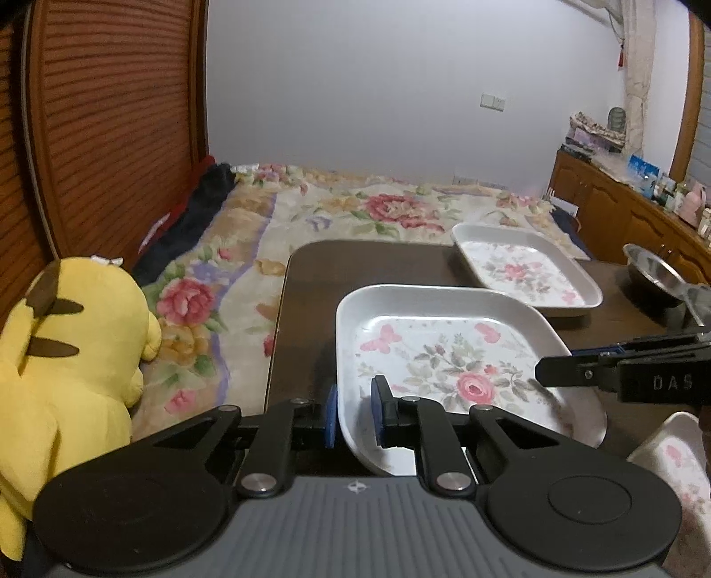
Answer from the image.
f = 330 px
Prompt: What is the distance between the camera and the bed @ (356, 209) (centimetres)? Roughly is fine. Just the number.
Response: 104

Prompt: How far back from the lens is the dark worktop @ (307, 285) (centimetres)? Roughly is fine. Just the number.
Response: 27

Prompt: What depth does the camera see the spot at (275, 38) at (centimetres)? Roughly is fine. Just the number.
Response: 135

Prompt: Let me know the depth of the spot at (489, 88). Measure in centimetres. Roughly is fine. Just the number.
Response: 158

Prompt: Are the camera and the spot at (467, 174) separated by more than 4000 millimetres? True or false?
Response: false

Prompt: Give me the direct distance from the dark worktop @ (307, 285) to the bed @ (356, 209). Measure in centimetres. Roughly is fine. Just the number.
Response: 82

